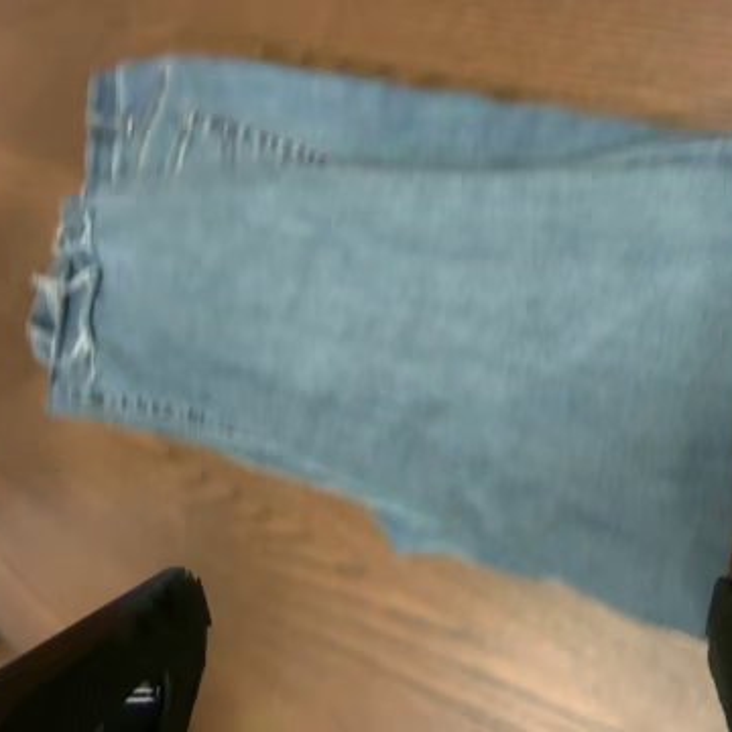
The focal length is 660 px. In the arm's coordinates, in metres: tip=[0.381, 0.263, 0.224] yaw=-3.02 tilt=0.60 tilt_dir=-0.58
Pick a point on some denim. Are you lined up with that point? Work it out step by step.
Denim: pixel (409, 291)
Going straight down, the gripper lands at: (695, 415)
Error right in the image ≈ -0.154 m
Error up in the image ≈ 0.060 m
Image right, in the arm's axes = (cos(yaw), sin(yaw)) = (cos(-3.02), sin(-3.02)) = (-0.993, -0.121)
Image up, in the arm's axes = (-sin(yaw), cos(yaw)) = (0.121, -0.993)
Move = error right × image right + error up × image up = -0.154 × (-0.993, -0.121) + 0.060 × (0.121, -0.993) = (0.160, -0.041) m
Goal = tip + move = (0.381, 0.263) + (0.160, -0.041) = (0.541, 0.222) m
Distance to move = √(0.160² + (-0.041)²) = 0.165 m
Lined up (within 0.02 m)? 0.165 ≥ 0.02, so no
